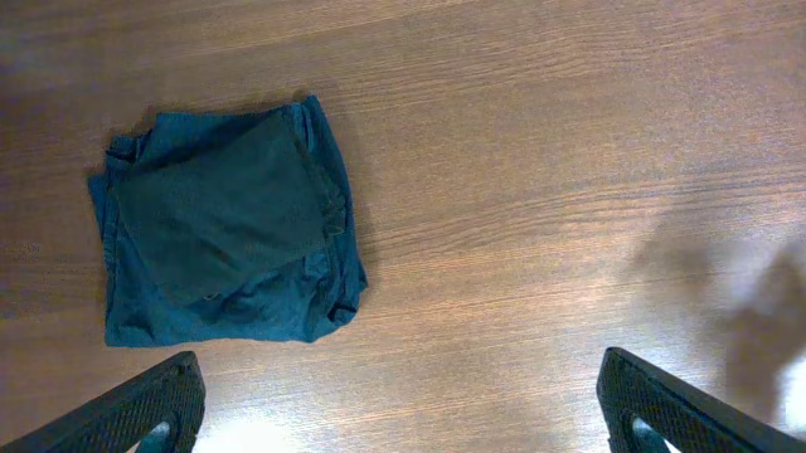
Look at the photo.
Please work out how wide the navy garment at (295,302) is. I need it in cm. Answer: 28.3 cm
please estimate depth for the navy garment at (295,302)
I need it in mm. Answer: 425 mm
